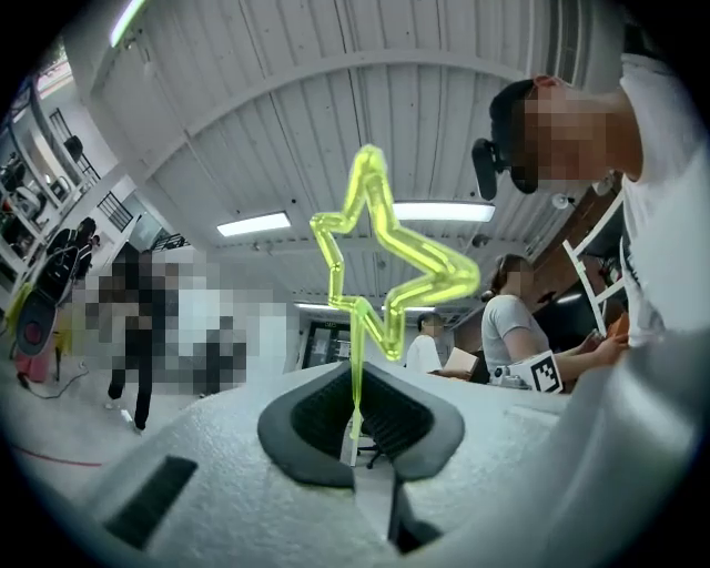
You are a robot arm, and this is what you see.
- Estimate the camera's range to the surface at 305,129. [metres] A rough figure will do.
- 1.3 metres.
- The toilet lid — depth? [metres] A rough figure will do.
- Not visible.
